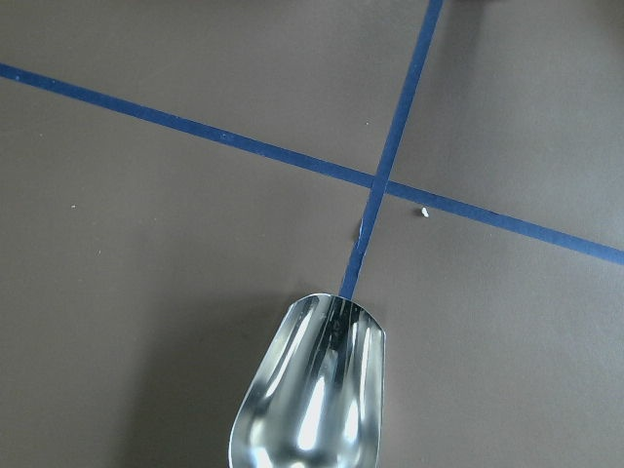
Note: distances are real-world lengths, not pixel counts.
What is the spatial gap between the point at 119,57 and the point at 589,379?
1.401 feet

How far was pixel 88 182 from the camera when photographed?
0.34 m

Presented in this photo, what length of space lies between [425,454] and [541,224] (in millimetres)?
191

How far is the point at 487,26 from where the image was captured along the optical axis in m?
0.34

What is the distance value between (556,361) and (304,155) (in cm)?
24.1

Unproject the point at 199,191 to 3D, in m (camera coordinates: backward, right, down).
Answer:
(-0.338, -0.085, -0.031)

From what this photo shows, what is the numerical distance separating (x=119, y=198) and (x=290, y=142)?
135 mm

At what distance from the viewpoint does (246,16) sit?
34.4cm

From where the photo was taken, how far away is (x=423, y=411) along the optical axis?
331 mm

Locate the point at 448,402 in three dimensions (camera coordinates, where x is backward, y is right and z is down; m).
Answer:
(-0.331, 0.099, 0.125)

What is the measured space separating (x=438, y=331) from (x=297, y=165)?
162 mm

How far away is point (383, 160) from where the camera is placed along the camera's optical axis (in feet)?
1.11

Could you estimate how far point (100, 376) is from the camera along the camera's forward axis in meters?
0.33

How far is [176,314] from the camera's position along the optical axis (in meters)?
0.34

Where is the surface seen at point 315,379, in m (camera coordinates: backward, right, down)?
(-0.309, 0.001, 0.101)

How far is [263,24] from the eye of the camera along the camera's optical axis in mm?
343

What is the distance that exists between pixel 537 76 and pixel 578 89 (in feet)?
0.11

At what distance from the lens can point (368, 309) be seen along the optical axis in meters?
0.34
